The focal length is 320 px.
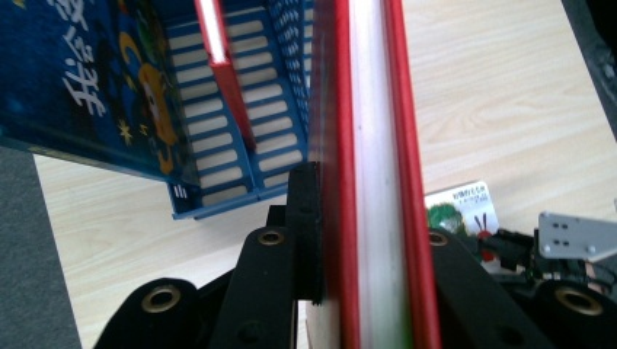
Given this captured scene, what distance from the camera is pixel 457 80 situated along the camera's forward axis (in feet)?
1.535

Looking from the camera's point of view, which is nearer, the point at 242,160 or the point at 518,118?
the point at 242,160

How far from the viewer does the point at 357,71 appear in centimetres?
6.4

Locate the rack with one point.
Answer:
(240, 146)

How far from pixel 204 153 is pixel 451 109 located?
355 millimetres

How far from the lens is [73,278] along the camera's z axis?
0.375m

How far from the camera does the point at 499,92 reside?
47.4cm

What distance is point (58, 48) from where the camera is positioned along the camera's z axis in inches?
6.32

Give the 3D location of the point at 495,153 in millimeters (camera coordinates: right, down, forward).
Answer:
(276, -31, 461)

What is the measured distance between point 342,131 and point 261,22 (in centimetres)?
43.4

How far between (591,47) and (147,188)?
1500 millimetres

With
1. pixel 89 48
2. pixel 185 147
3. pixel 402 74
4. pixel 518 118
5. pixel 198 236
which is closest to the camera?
pixel 402 74

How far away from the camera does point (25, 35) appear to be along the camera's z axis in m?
0.138

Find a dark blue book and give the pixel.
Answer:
(88,80)

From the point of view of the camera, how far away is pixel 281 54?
43.2 cm

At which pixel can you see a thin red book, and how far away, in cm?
[224, 71], 18.0 cm

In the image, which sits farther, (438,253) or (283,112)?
(283,112)

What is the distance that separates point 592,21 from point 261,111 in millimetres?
1376

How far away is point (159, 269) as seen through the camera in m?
0.388

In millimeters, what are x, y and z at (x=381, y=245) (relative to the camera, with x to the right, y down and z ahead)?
(13, 13, 57)
